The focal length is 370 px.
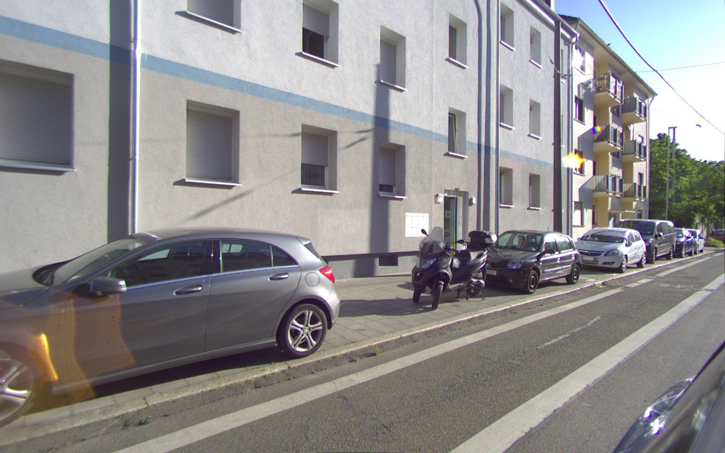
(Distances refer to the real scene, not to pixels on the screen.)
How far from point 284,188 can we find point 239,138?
140 centimetres

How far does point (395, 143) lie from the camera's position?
1100 centimetres

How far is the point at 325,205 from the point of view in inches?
359

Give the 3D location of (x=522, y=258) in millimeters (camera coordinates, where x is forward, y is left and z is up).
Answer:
(8571, -3765, -803)

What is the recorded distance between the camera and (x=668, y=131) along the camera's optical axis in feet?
132

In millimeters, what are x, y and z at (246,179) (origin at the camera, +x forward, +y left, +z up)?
(7804, 2307, 863)

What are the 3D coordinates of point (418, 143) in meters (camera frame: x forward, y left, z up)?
(11.34, -1.85, 2.29)

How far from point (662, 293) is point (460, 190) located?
6.21m

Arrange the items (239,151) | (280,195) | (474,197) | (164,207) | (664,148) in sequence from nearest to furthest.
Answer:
1. (164,207)
2. (239,151)
3. (280,195)
4. (474,197)
5. (664,148)

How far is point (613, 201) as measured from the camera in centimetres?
2374

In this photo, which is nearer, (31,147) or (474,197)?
(31,147)

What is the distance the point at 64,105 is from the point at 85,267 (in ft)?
14.0

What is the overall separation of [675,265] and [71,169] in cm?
1996

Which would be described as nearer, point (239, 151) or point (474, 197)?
point (239, 151)

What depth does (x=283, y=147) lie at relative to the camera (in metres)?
8.36

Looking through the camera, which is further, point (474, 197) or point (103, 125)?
point (474, 197)

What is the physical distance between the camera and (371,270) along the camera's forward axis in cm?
1028

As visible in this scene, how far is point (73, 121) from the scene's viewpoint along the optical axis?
20.0 feet

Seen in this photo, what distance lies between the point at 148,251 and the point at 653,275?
49.3ft

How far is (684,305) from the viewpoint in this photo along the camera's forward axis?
734 centimetres

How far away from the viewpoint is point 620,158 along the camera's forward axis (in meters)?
24.5

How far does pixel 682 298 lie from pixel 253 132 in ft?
32.1

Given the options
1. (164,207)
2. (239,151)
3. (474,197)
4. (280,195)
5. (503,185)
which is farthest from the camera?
(503,185)
